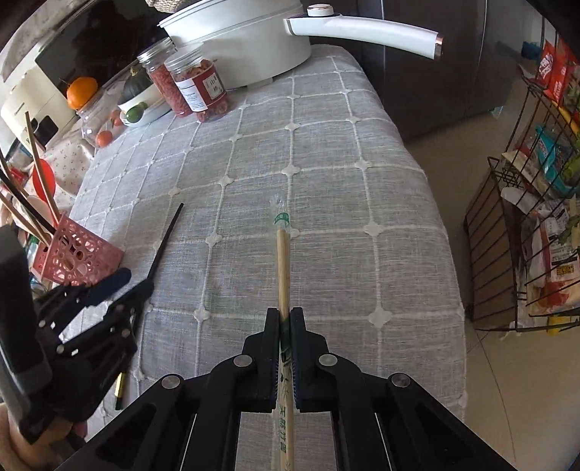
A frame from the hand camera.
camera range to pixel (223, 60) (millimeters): 259
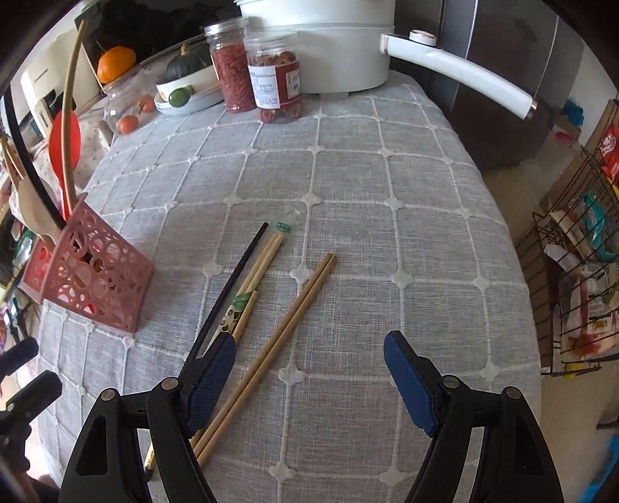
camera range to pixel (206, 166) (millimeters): 226
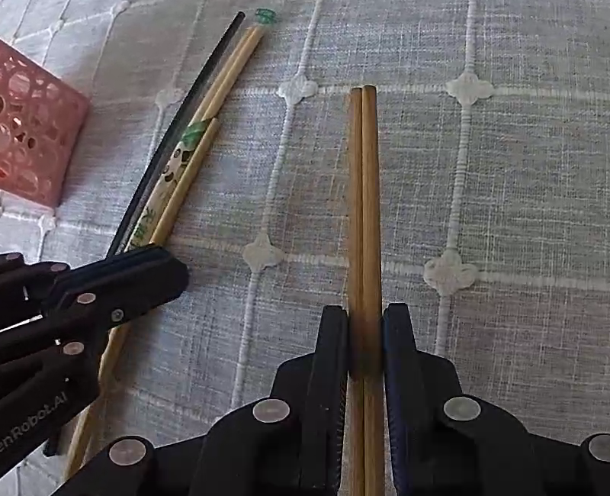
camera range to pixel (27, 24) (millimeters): 305
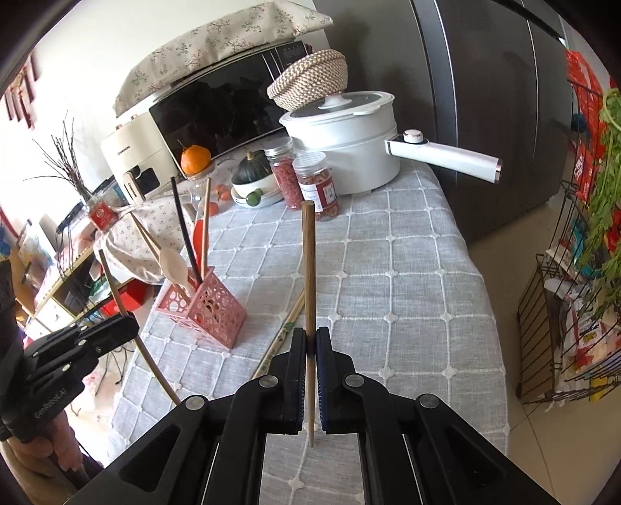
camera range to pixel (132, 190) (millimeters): 536
